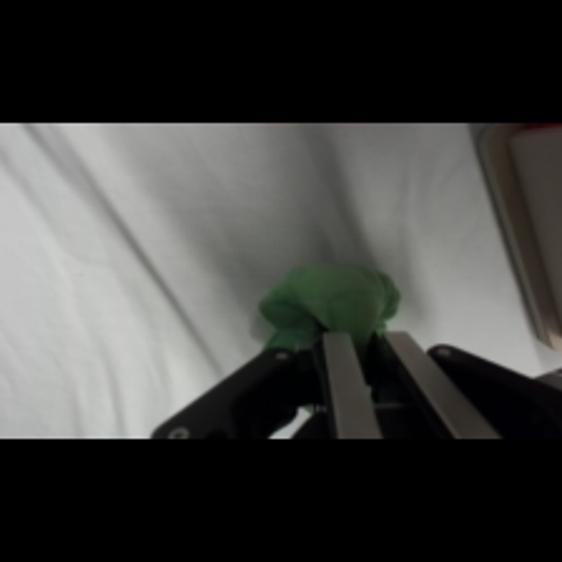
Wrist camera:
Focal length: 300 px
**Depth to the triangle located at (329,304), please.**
Around 136 mm.

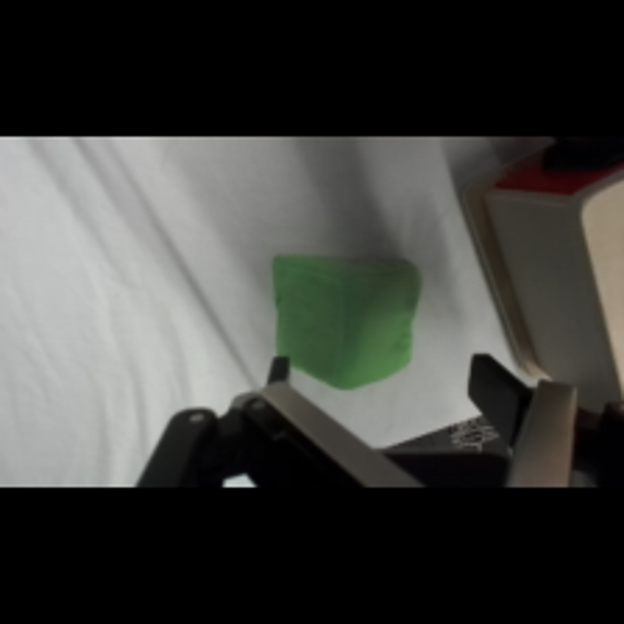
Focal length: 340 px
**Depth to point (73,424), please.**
Around 287 mm.

